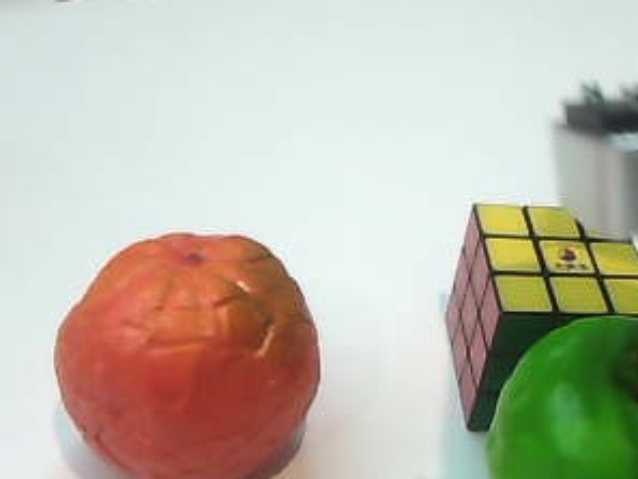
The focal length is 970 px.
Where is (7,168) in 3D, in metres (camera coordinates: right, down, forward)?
(-0.125, -0.029, 0.426)

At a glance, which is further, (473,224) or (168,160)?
(168,160)

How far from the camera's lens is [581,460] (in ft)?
0.810

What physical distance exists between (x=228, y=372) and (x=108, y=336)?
3.3 centimetres

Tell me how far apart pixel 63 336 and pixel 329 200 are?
16.3 centimetres

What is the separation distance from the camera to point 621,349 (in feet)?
0.909

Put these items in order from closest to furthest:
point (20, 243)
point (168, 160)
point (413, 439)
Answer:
point (413, 439)
point (20, 243)
point (168, 160)

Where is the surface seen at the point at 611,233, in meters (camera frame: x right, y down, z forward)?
(0.064, -0.001, 0.207)

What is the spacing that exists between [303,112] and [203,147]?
0.057m

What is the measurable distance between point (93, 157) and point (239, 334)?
0.187 m

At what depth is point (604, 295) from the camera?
31.2cm

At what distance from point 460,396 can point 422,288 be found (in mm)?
60

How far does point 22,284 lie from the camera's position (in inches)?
14.79

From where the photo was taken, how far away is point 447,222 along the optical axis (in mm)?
426

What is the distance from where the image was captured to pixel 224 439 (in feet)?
0.922

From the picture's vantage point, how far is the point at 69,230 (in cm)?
40.1

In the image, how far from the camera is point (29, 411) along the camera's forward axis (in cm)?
33.3

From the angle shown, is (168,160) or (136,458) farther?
(168,160)

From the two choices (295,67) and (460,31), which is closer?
(295,67)

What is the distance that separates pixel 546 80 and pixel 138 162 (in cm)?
23.1

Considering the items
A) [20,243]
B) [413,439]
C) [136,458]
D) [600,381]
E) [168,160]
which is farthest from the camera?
[168,160]

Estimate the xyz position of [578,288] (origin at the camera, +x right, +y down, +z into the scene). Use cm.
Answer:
(8.5, 1.7, 31.3)

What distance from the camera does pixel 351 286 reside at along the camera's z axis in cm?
38.9
